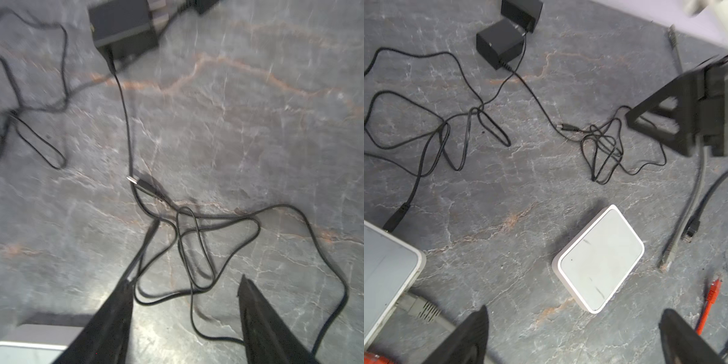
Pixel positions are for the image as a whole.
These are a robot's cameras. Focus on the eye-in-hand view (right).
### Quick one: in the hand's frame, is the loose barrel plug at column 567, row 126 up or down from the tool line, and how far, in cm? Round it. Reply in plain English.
Seen from the wrist camera, the loose barrel plug at column 567, row 126 sits off the gripper axis vertically, at 3 cm up.

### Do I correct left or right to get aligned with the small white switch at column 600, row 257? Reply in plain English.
From the hand's current position, the small white switch at column 600, row 257 is to the right.

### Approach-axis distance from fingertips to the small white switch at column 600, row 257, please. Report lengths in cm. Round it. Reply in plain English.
The fingertips would draw even with the small white switch at column 600, row 257 after a forward move of 14 cm.

